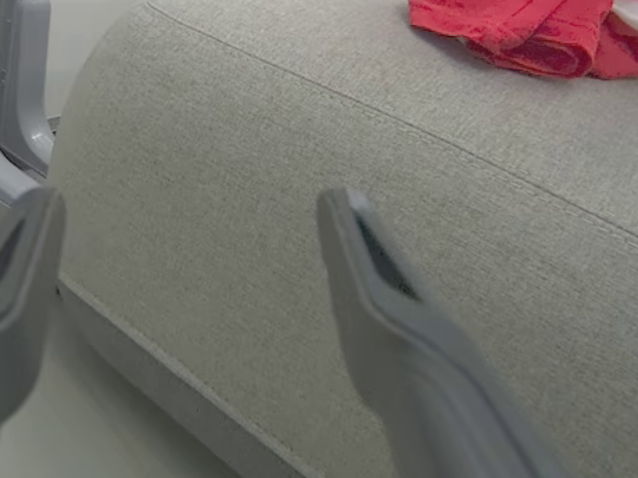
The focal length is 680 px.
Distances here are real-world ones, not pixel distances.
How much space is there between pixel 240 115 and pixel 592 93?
0.20m

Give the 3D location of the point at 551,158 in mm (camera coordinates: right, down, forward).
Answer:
(111, -40, 343)

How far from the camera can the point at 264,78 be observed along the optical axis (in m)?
0.38

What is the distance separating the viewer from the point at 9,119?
698mm

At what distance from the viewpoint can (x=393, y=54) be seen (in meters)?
0.39

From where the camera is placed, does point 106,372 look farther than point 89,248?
Yes

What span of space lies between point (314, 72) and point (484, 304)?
152 mm

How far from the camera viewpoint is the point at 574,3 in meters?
0.39

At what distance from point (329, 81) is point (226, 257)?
0.12 metres

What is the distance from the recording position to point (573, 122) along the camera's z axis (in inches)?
14.29

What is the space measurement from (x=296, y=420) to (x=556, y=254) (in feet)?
0.59

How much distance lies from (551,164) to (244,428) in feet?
0.79

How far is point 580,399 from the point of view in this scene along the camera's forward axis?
0.33 meters

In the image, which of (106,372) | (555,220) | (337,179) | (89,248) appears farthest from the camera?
(106,372)

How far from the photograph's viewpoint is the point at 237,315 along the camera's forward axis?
0.41 meters

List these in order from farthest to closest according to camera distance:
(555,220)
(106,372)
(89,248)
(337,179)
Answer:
(106,372) → (89,248) → (337,179) → (555,220)

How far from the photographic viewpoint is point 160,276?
1.434 ft

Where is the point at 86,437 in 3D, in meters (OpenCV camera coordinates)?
(-0.182, 0.156, 0.530)

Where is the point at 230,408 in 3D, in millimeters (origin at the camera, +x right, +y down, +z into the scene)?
(-57, 107, 443)

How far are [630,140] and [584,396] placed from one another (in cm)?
13.0

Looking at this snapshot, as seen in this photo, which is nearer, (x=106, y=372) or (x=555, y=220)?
(x=555, y=220)

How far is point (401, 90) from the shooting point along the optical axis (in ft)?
1.21

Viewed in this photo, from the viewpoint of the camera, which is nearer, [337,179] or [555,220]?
[555,220]
